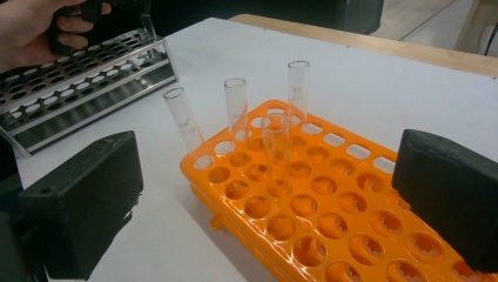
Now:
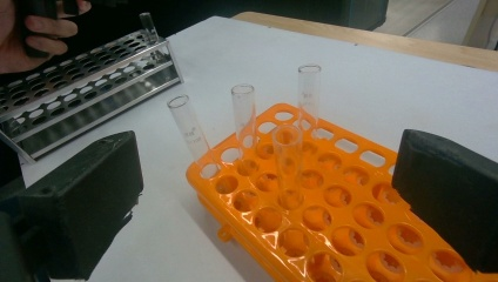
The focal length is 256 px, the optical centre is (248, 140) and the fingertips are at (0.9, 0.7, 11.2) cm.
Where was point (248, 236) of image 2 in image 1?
[238, 223]
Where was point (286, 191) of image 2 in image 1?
[276, 181]
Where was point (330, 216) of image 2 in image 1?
[317, 204]
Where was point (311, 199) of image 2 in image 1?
[299, 187]
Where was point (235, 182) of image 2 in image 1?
[227, 173]
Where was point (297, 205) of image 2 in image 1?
[286, 193]
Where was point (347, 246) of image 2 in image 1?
[333, 232]
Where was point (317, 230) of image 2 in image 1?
[304, 216]
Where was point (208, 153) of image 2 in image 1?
[202, 145]
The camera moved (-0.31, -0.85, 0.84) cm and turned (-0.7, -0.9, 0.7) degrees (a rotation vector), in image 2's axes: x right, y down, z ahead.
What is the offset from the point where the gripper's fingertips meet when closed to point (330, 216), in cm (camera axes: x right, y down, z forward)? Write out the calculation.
In image 1: (317, 204)
Lens distortion: small
Corrected for the turn = (317, 204) rotated by (0.7, 0.9, -0.7) degrees = (322, 200)
Disparity in y = 200 - 216 = -16 px
Pixels from centre = 200 - 140 = 60 px
Depth = (focal length * move down - pixels from centre * move ahead) / disparity = (256 * (-0.85) - 60 * 0.84) / (-16) = (-217.6 - 50.4) / (-16) = -268 / (-16) = 16.8 cm
Right of the camera = (x - centre x) * depth / focal length = (330 - 248) * 16.8 / 256 = 5.4 cm
Down from the camera = (y - centre y) * depth / focal length = (216 - 140) * 16.8 / 256 = 5.0 cm
Offset = (right, down, depth) - fingertips = (5.4, 5.0, 16.8) - (0.9, 0.7, 11.2) = (4.5, 4.3, 5.6) cm
Between the fingers? no
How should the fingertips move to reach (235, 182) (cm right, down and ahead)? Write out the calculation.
In image 1: (227, 173)
Lens distortion: small
Corrected for the turn = (227, 173) rotated by (0.7, 0.9, -0.7) degrees = (231, 170)
Disparity in y = 170 - 182 = -12 px
Pixels from centre = 170 - 140 = 30 px
Depth = (focal length * move down - pixels from centre * move ahead) / disparity = (256 * (-0.85) - 30 * 0.84) / (-12) = (-217.6 - 25.2) / (-12) = -242.8 / (-12) = 20.2 cm
Right of the camera = (x - centre x) * depth / focal length = (235 - 248) * 20.2 / 256 = -1.0 cm
Down from the camera = (y - centre y) * depth / focal length = (182 - 140) * 20.2 / 256 = 3.3 cm
Offset = (right, down, depth) - fingertips = (-1.0, 3.3, 20.2) - (0.9, 0.7, 11.2) = (-1.9, 2.6, 9.0) cm
Between the fingers? no
